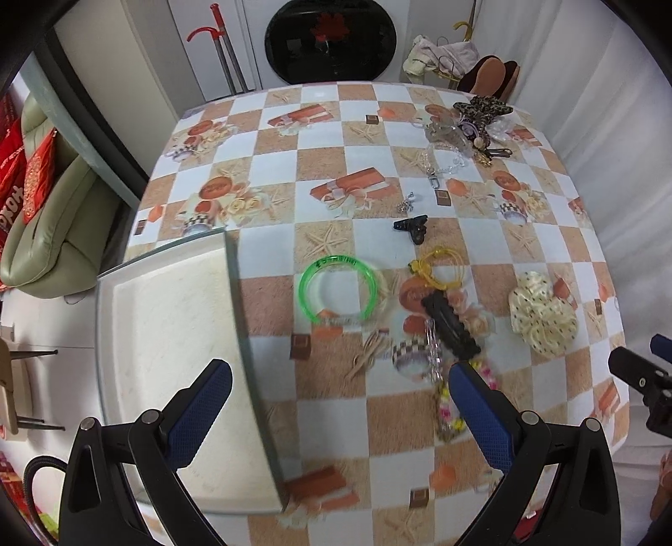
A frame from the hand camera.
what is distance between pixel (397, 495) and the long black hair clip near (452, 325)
Roughly 0.186 m in a straight line.

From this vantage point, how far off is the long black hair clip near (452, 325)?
It's about 0.243 m away.

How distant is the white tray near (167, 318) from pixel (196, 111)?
Around 0.430 m.

